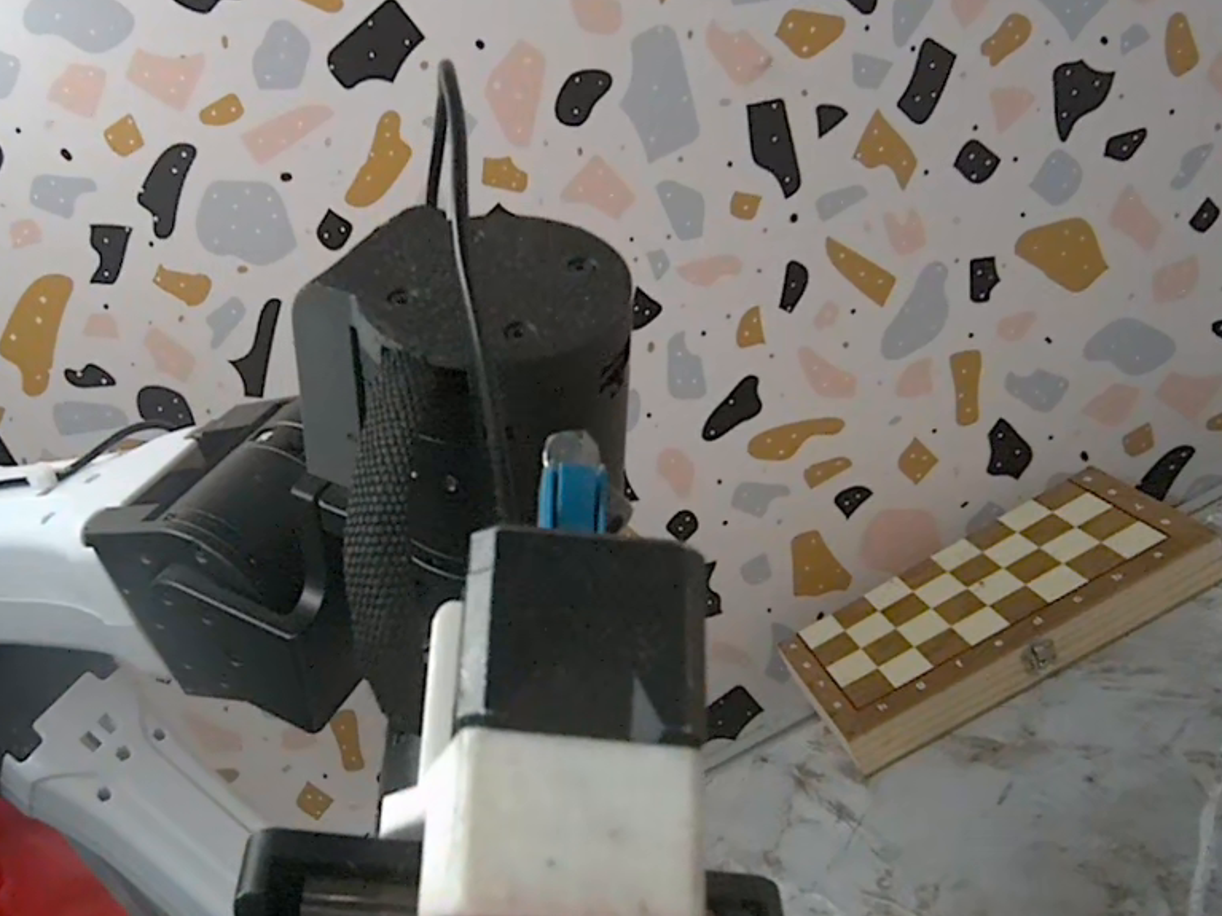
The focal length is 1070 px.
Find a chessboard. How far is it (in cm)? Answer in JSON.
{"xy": [1087, 556], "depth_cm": 66.2}
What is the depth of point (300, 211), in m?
0.68
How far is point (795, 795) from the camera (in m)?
0.67
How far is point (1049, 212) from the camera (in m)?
0.70
